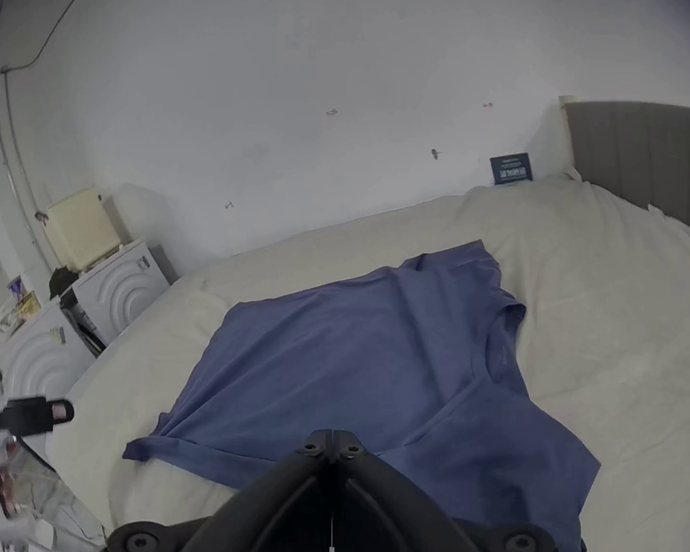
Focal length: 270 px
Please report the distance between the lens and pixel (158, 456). 0.297 meters
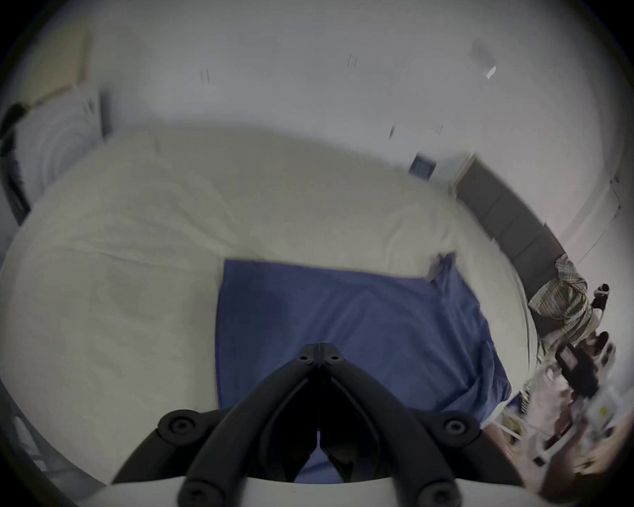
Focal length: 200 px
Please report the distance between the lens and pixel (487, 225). 0.822 meters
